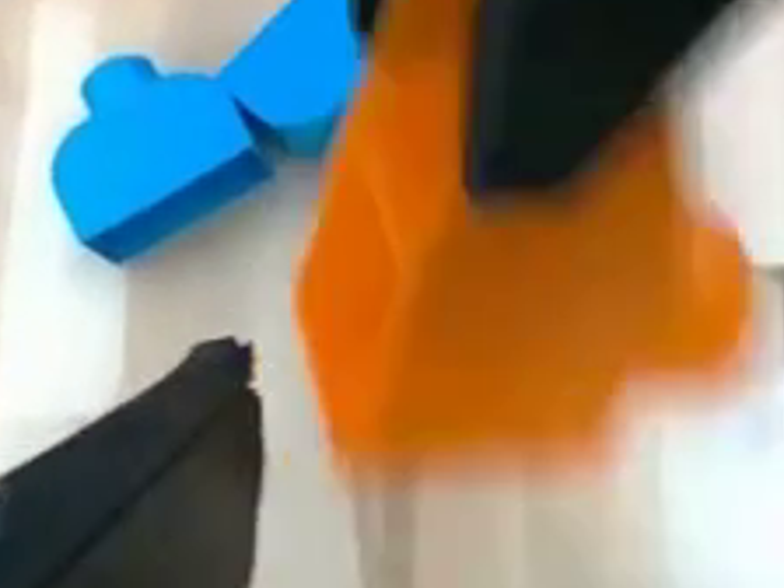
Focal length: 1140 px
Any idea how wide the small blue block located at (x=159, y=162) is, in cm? Around 6.2cm
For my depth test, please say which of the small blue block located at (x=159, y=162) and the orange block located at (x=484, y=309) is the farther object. The small blue block
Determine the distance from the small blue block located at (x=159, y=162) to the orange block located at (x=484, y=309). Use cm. Around 27.7cm
